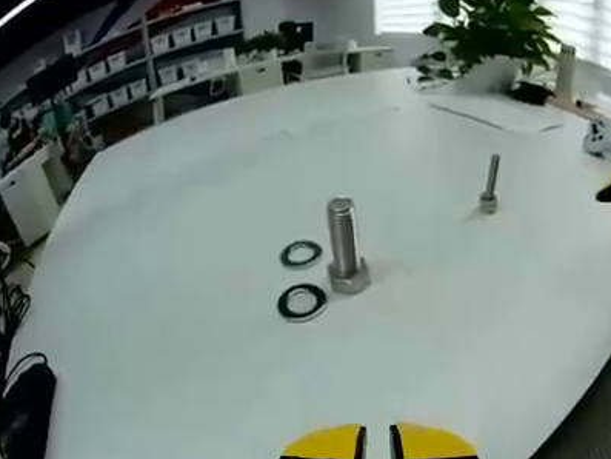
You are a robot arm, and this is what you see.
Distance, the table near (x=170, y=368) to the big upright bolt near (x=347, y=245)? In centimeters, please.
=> 15.6cm
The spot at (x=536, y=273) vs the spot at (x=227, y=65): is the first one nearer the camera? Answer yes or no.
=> yes
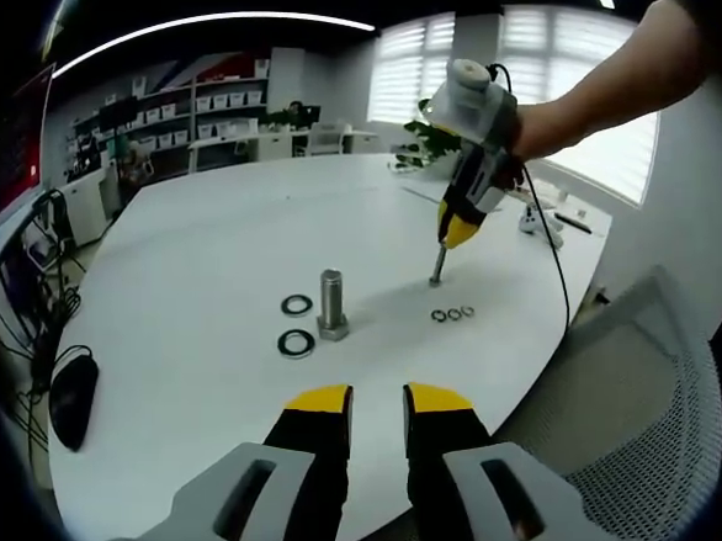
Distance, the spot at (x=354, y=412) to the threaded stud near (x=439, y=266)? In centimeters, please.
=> 21.1cm
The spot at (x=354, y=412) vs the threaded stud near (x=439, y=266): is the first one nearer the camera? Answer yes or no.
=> yes
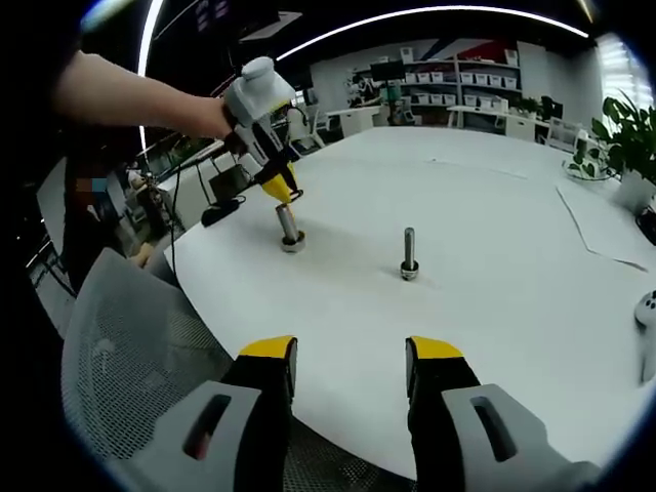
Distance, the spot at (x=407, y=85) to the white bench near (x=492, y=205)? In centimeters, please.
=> 518.7cm
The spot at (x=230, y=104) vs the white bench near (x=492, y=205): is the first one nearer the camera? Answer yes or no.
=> yes
